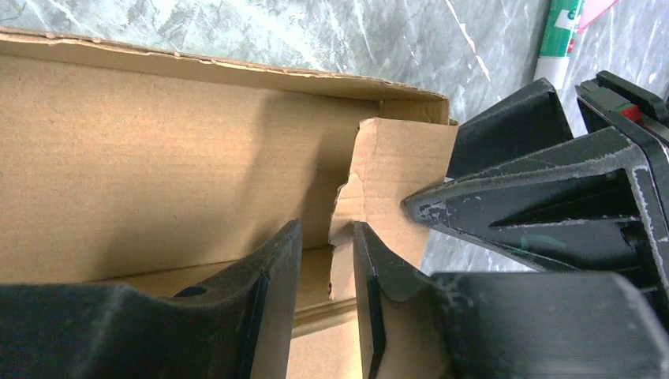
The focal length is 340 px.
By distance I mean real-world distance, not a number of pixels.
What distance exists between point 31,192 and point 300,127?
10.9 cm

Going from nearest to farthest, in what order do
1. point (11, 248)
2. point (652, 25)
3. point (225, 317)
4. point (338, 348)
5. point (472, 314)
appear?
point (472, 314) < point (225, 317) < point (11, 248) < point (338, 348) < point (652, 25)

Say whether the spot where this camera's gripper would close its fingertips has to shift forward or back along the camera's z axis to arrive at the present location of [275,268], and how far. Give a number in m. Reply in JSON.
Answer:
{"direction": "back", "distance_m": 0.053}

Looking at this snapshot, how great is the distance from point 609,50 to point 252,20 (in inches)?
12.82

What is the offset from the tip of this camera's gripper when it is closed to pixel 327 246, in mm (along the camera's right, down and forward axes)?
(-2, 16, 55)

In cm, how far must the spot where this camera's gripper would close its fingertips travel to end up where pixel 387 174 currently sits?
3.6

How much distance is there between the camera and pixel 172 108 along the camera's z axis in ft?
0.451

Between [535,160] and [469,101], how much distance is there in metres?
0.117

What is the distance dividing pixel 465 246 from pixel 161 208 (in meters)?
0.239

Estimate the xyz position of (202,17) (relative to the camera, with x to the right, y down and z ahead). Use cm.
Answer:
(-5.4, -6.6, 13.2)

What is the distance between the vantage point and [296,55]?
0.514 feet

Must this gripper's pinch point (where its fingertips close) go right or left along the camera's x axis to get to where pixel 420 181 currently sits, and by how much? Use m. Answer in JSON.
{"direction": "right", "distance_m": 0.042}

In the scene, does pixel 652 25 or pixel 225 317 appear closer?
pixel 225 317

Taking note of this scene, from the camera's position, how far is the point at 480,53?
219mm

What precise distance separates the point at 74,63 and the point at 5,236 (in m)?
0.069

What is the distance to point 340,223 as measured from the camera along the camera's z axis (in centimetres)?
15.1

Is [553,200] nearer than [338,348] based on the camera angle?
Yes

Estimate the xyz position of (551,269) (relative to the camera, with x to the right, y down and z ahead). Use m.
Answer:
(0.090, 0.035, 0.146)

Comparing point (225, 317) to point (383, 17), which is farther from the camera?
point (383, 17)

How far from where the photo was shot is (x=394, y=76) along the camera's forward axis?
0.623ft

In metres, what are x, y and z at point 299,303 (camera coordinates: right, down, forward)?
(-0.019, 0.053, 0.155)

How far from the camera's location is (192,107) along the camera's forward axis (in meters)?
0.142

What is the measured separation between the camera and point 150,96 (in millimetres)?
132

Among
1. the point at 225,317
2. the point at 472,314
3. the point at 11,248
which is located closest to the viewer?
the point at 472,314

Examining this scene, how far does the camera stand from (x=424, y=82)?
0.203 metres

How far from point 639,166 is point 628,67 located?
12.63 inches

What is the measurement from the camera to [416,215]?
0.154 meters
